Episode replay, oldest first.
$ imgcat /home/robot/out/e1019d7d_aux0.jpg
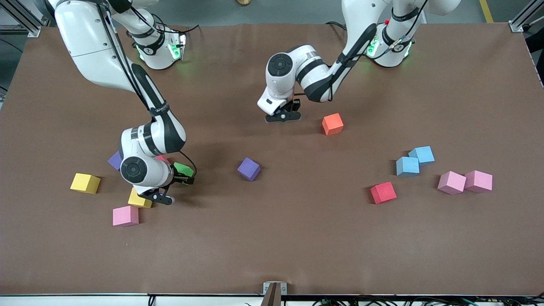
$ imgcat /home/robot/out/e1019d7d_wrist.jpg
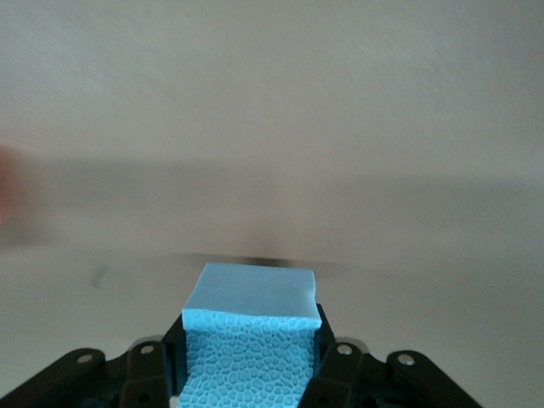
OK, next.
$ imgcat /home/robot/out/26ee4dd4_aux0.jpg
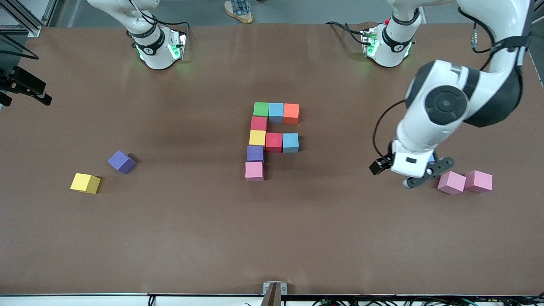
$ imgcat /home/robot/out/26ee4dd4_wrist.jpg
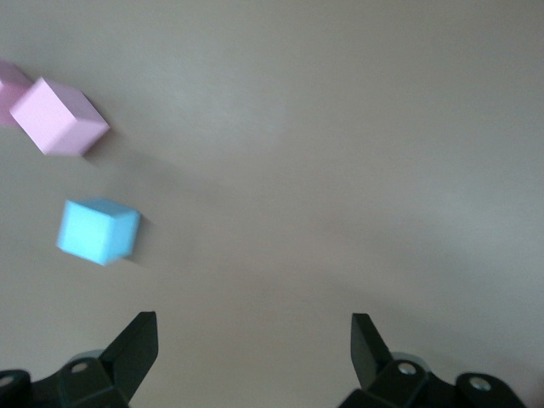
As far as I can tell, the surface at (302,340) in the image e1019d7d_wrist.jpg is 13 centimeters from the camera.
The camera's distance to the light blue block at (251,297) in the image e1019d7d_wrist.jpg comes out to 14 centimeters.
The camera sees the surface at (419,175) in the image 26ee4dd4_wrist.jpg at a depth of 40 centimeters.
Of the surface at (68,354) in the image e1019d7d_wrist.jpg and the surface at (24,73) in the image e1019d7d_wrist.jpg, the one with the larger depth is the surface at (24,73) in the image e1019d7d_wrist.jpg.
